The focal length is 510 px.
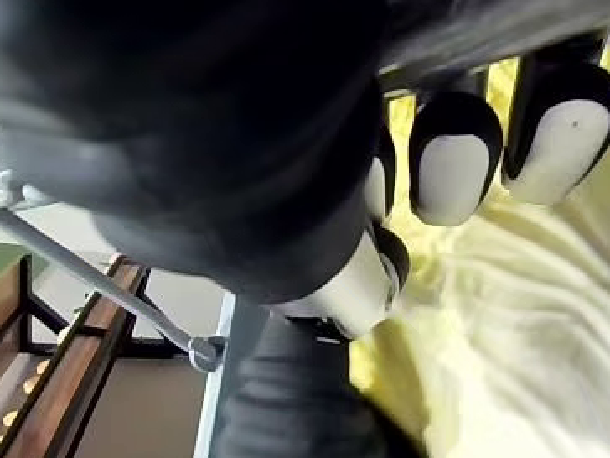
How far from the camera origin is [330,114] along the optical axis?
0.199 ft

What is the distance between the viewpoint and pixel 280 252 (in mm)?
75

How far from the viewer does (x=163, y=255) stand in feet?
0.246

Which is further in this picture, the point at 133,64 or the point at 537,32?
the point at 537,32

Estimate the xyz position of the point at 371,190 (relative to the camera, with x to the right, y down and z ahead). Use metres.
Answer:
(0.012, -0.007, 0.092)

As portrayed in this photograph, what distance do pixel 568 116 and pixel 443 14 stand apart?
0.144 ft

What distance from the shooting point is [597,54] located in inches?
3.70

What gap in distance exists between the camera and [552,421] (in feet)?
0.482

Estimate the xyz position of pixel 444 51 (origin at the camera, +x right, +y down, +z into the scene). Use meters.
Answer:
(0.021, -0.026, 0.073)

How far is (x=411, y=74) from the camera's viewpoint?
0.078 metres

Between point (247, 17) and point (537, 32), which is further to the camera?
point (537, 32)

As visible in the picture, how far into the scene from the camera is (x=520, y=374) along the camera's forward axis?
0.160 meters

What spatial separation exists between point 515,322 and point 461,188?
84 millimetres

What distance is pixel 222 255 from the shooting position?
7.4cm

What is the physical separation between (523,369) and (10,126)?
15.6 cm

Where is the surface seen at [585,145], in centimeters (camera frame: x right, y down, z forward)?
(5.8, -1.7, 9.9)

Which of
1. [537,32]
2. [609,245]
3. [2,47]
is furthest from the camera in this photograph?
[609,245]

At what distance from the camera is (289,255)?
0.250ft

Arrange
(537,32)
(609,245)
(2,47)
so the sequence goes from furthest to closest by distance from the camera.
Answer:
(609,245), (537,32), (2,47)

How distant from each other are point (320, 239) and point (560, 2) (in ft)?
0.156

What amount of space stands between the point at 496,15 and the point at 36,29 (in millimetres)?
56

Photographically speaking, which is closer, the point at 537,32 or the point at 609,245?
the point at 537,32

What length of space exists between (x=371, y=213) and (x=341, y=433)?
0.410 feet
